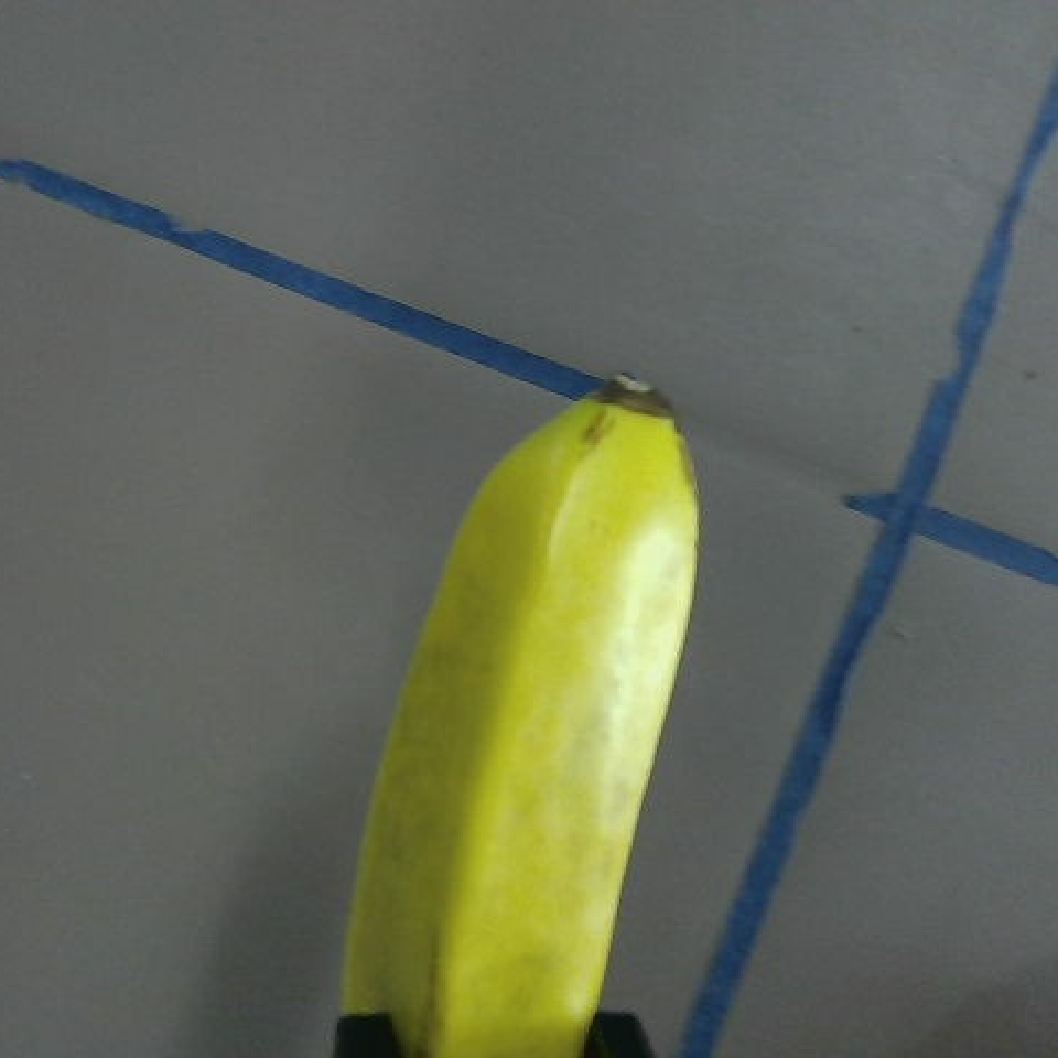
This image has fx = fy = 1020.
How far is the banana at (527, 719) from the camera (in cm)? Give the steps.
Physical span ~ 3.6 cm
Opposite edges: (404, 690), (655, 749)
Span in pixels = sqrt((655 - 404)**2 + (749 - 690)**2) = 258 px
Distance = focal length * physical span / span in pixels = 1020 * 3.6 / 258 = 14.2 cm
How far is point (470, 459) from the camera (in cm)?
34.9
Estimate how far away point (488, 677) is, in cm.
13.7
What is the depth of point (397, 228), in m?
0.364
